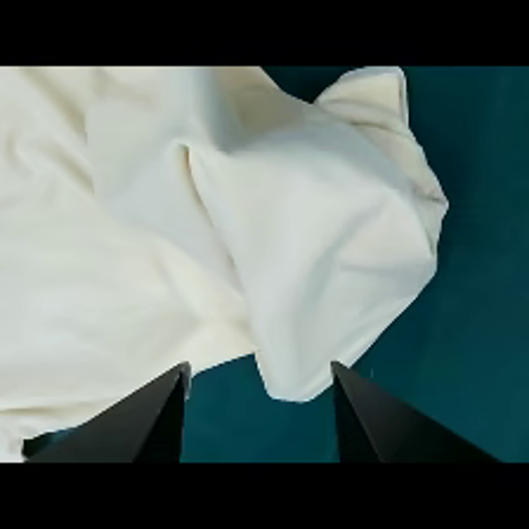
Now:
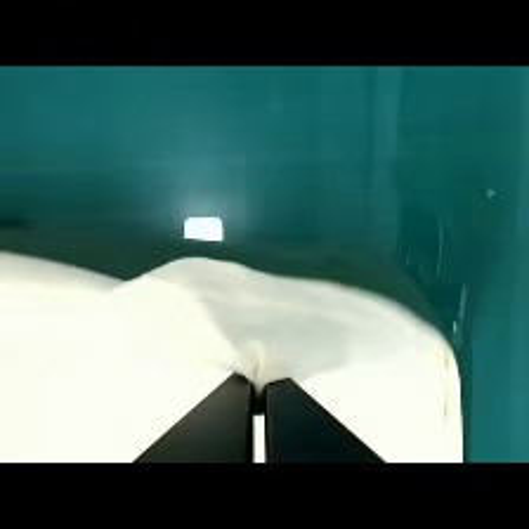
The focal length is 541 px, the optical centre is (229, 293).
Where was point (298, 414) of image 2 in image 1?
on the gripper
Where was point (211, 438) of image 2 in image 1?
on the gripper
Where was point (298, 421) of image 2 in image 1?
on the gripper
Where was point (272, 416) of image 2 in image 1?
on the gripper
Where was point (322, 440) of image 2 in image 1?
on the gripper
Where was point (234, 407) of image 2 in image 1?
on the gripper
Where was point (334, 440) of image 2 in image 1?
on the gripper
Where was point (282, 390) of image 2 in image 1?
on the gripper
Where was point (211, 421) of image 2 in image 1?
on the gripper
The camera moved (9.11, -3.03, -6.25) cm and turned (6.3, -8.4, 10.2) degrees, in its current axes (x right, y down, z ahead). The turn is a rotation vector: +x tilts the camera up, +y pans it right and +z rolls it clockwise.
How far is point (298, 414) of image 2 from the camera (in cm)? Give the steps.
In image 1: it moves with the camera, so can't triangulate
Depth by eye ~ 12.7 cm
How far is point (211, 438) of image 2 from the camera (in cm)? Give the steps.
In image 1: it moves with the camera, so can't triangulate
Depth by eye ~ 11.5 cm
